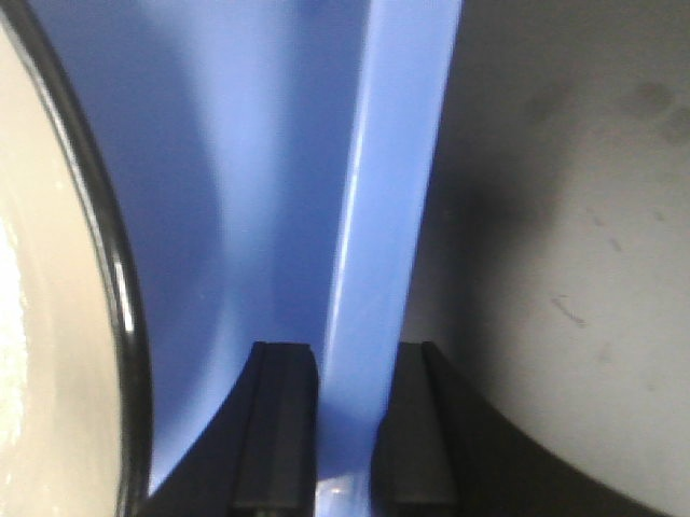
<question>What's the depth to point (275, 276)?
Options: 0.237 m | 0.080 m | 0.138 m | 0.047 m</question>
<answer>0.138 m</answer>
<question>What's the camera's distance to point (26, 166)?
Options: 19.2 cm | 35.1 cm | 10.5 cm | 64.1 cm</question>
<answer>10.5 cm</answer>
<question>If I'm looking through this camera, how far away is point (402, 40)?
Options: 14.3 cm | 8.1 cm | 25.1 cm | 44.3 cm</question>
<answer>8.1 cm</answer>
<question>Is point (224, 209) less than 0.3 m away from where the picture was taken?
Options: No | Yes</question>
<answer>Yes</answer>
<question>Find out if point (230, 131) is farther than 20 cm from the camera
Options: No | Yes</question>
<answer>No</answer>
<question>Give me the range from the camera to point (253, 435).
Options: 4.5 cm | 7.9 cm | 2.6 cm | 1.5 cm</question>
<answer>7.9 cm</answer>
